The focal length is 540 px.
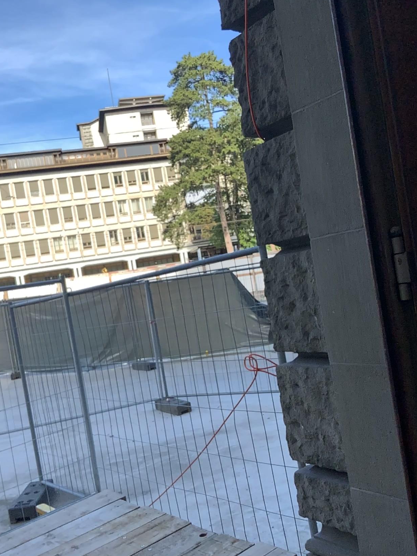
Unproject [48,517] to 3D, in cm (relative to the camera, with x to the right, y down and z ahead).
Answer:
(-118, 177, 394)

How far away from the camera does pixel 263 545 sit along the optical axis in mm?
3296

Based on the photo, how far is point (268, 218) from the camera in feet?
8.18

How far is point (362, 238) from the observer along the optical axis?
2.00 meters

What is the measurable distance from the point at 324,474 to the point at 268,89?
1684 millimetres

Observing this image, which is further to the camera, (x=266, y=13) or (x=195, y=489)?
(x=195, y=489)

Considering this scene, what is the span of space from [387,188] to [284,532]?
296 cm

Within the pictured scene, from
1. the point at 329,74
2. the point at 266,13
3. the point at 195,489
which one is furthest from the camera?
the point at 195,489

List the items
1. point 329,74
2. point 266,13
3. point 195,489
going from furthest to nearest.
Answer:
point 195,489 > point 266,13 > point 329,74

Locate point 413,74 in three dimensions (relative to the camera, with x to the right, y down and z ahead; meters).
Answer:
(0.61, -0.60, 1.63)

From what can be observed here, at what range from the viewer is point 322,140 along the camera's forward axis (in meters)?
2.10

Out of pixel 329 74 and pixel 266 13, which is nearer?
pixel 329 74

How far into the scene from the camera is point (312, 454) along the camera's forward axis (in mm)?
2409

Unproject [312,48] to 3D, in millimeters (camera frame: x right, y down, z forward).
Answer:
(389, -863, 2070)

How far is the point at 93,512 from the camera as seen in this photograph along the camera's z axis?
152 inches

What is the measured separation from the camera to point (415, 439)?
5.53 ft

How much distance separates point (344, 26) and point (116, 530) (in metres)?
3.23

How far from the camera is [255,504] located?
4.33 m

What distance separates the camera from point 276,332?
2.52 m

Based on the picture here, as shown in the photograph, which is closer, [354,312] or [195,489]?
[354,312]

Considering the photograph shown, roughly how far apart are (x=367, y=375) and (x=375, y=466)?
341 mm

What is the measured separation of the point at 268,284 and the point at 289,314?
18 centimetres

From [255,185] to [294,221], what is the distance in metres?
0.30
